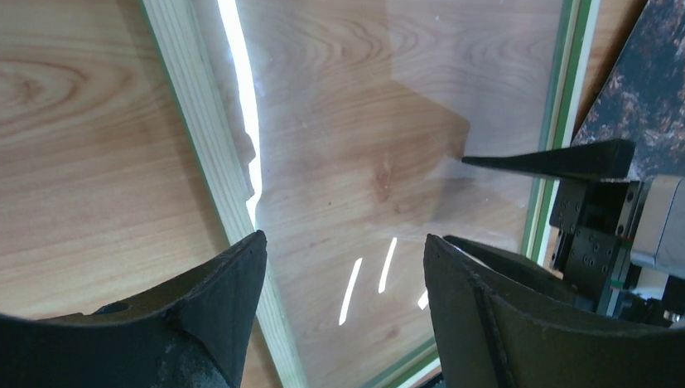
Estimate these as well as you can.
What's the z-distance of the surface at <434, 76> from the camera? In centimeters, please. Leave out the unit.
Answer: 25.5
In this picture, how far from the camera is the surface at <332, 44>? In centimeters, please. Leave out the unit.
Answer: 20.5
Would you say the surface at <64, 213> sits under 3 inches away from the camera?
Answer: no
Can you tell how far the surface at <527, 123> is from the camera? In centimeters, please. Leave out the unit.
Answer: 33.7
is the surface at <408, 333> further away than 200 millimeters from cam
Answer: yes
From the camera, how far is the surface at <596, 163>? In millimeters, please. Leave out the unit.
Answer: 212
